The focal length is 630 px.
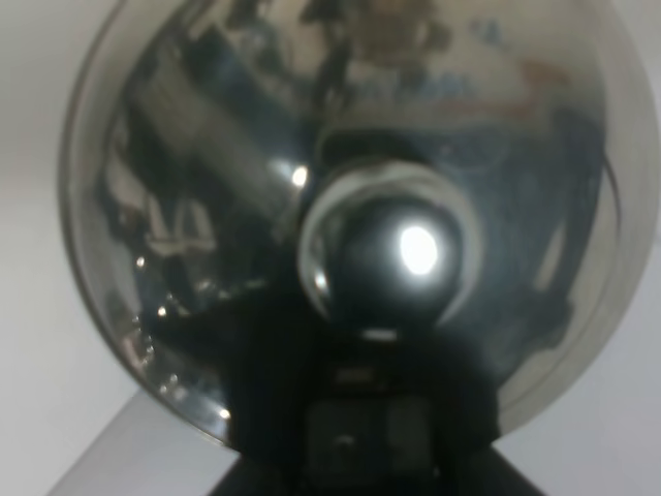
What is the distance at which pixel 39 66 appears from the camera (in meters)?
0.20

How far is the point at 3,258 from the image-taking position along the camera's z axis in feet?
0.88

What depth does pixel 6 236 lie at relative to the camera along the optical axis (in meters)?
0.26

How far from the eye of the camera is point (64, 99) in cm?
21.9

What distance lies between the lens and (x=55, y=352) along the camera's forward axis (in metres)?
0.34

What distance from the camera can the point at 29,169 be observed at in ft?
0.78

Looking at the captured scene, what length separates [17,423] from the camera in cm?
35.6

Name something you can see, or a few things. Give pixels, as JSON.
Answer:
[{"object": "lid knob", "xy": [387, 251]}]

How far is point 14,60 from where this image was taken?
19.6 cm
